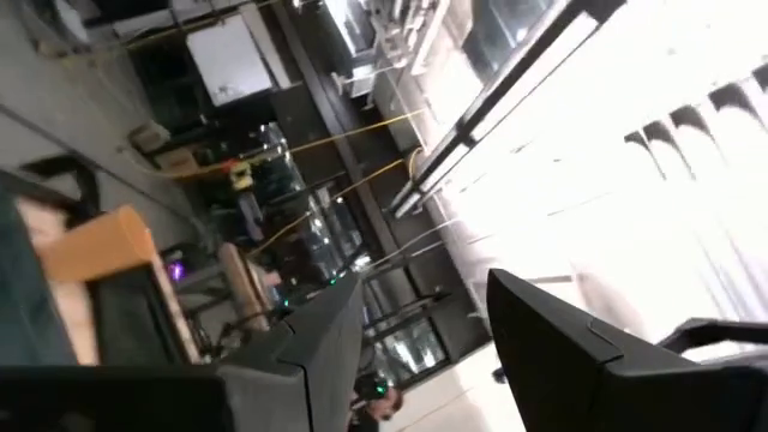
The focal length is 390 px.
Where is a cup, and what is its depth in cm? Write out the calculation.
Position in the image: (108, 246)
Opposite edges: (86, 223), (106, 275)
Size in pixels = sqrt((106 - 86)^2 + (275 - 223)^2) = 56 px
Real size: about 7.4 cm
Distance from the camera = focal length * real size / size in pixels = 390 * 7.4 / 56 = 51.5 cm
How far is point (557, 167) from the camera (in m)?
2.244
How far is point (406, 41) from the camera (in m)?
3.431
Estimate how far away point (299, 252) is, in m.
3.997
